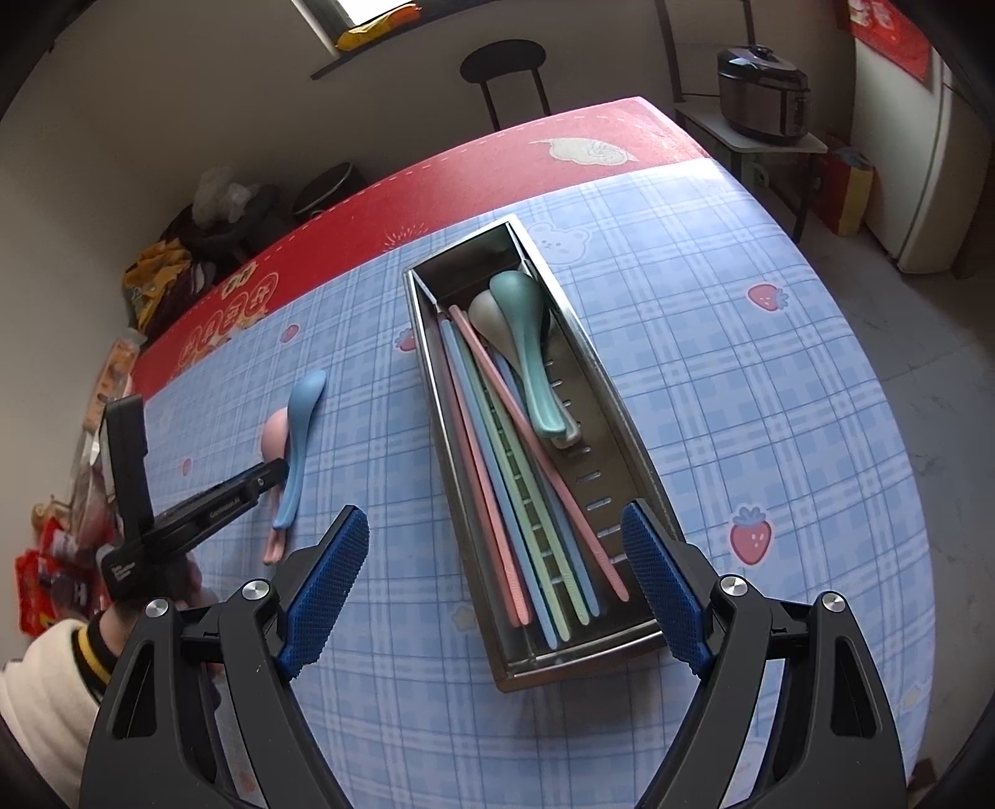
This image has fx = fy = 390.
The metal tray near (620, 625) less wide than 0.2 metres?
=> yes
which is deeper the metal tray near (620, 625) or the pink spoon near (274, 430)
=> The pink spoon is more distant.
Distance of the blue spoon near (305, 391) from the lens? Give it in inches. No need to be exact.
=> Roughly 12 inches from the viewpoint.
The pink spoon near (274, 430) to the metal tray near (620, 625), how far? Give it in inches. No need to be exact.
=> ~12 inches
